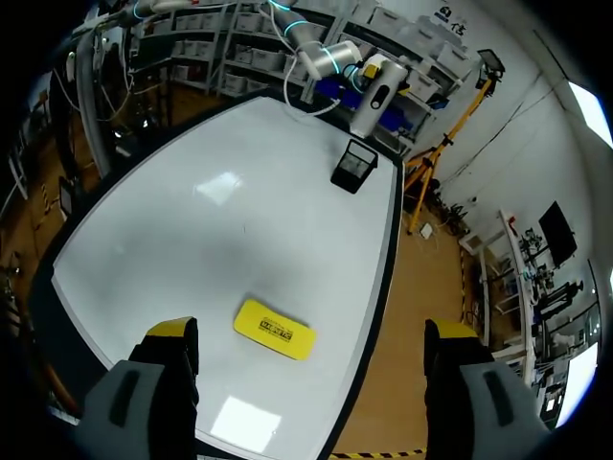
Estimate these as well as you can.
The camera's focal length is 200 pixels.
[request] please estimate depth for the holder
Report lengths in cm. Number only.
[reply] 43.7
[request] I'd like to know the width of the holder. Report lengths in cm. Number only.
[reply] 7.2
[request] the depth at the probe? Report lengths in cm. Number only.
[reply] 30.7
